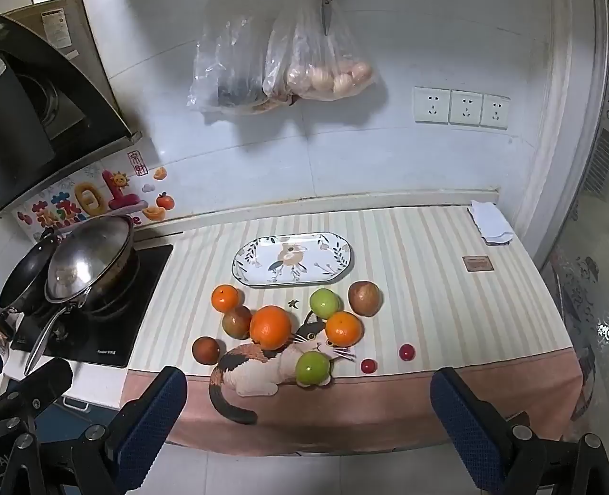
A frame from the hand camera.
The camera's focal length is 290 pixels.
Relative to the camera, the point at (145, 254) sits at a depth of 821 millimeters.
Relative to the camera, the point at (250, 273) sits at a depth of 681 millimeters.
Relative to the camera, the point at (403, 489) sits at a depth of 804 millimeters.
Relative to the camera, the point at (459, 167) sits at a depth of 707 millimeters.
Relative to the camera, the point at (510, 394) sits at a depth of 378 millimeters.
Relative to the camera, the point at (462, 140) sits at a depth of 649 millimeters.
